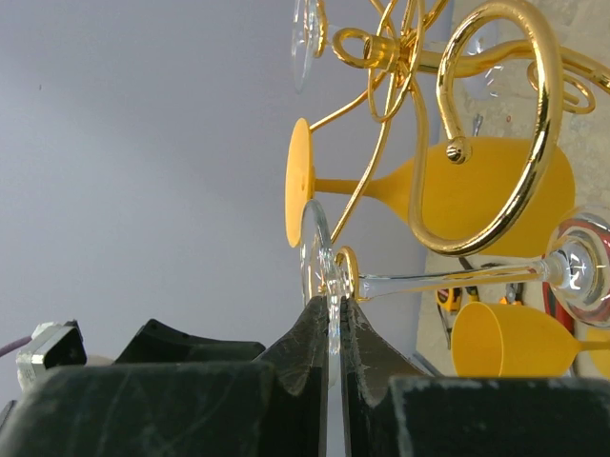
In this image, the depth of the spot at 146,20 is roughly 707 mm.
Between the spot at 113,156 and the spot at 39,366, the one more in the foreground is the spot at 39,366.
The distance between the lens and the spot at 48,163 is 714 mm.
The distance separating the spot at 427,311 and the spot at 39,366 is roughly 653 mm.
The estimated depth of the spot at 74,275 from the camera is 740 mm.
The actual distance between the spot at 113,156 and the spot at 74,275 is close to 215 mm.
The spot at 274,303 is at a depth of 796 mm.
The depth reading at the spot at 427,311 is 802 mm.
